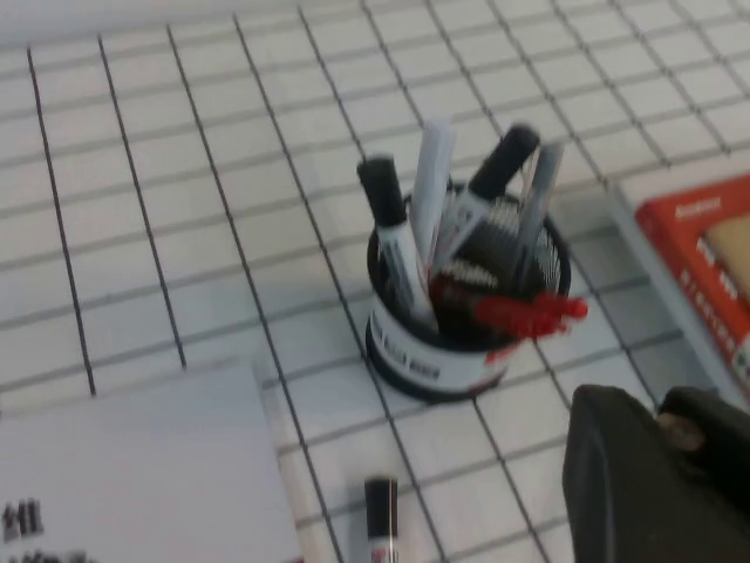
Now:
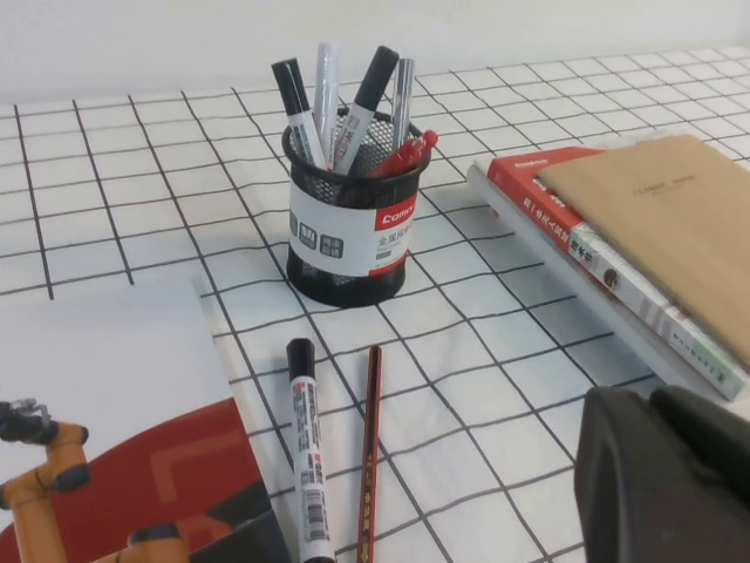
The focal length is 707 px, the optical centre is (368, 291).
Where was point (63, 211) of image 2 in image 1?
[98, 242]
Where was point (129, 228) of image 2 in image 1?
[177, 269]
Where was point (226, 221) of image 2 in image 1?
[293, 257]
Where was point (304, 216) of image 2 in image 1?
[391, 333]
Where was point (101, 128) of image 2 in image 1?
[137, 92]
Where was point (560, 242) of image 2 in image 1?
[723, 346]
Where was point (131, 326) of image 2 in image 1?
[184, 445]
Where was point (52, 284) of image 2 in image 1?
[91, 368]
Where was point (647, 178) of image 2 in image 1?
out of view
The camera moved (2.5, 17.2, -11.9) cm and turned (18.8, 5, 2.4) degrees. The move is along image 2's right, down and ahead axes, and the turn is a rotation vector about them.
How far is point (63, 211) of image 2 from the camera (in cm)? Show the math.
Match in image 1: (98, 242)
Lens distortion: small
With the camera's turn undone = (98, 242) rotated by (-18.8, -5, -2.4) degrees = (16, 495)
Disparity in y = 495 - 211 = 284 px
Pixels from centre = 495 - 291 = 204 px
Depth = (focal length · move down - pixels from centre · move ahead) / disparity = (707 · 17.2 - 204 · (-11.9)) / 284 = (12160.4 - (-2427.6)) / 284 = 14588 / 284 = 51.4 cm
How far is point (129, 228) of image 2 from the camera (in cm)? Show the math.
Match in image 1: (177, 269)
Lens distortion: small
With the camera's turn undone = (177, 269) rotated by (-18.8, -5, -2.4) degrees = (102, 521)
Disparity in y = 521 - 228 = 293 px
Pixels from centre = 521 - 291 = 230 px
Depth = (focal length · move down - pixels from centre · move ahead) / disparity = (707 · 17.2 - 230 · (-11.9)) / 293 = (12160.4 - (-2737)) / 293 = 14897.4 / 293 = 50.8 cm
